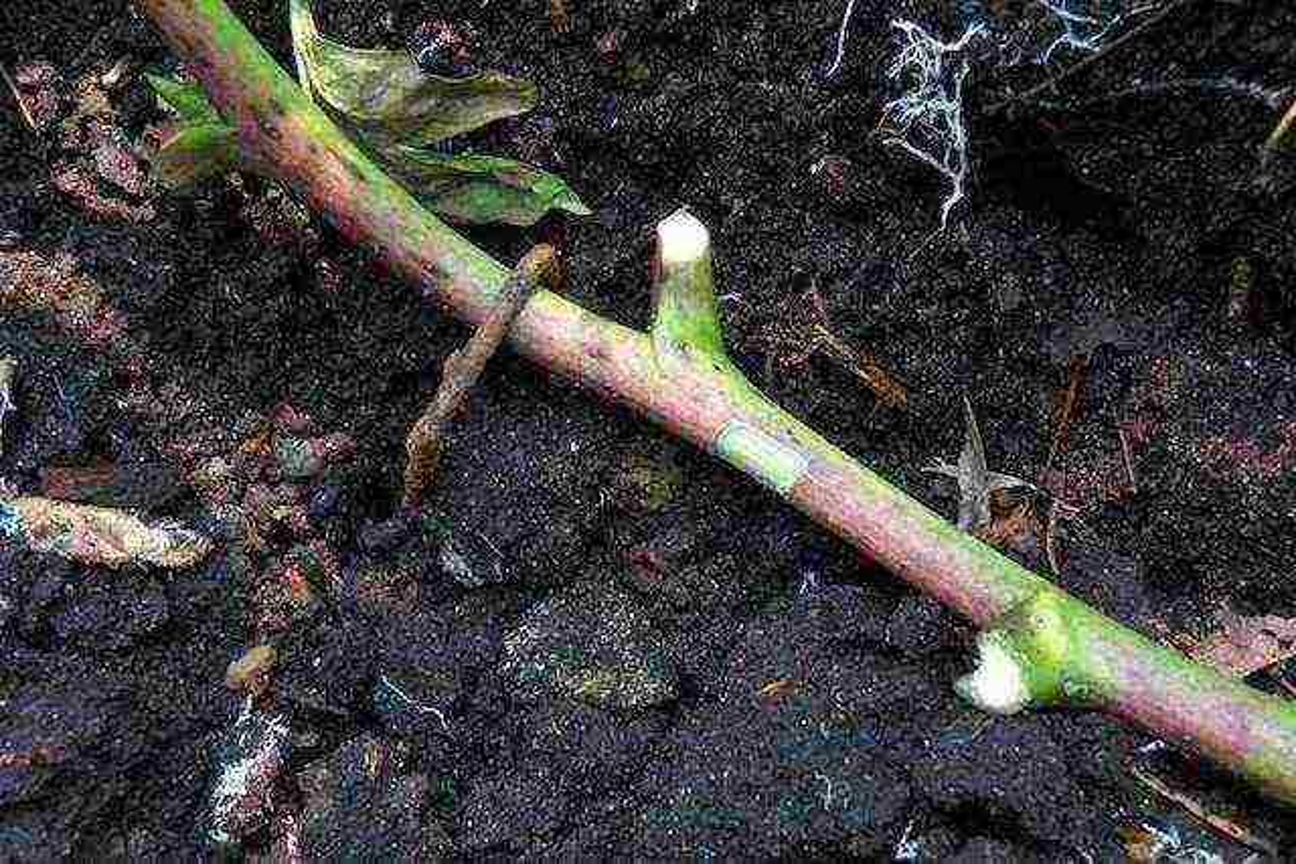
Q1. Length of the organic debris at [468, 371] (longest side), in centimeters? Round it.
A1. 5 centimeters.

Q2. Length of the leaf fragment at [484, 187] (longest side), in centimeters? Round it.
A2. 3 centimeters.

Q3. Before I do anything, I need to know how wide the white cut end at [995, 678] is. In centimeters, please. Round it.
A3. 1 centimeter.

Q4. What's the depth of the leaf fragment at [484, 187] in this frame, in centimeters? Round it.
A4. 30 centimeters.

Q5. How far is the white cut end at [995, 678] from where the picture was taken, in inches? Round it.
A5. 10 inches.

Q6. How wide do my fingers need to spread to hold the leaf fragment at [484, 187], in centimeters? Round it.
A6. 1 centimeter.

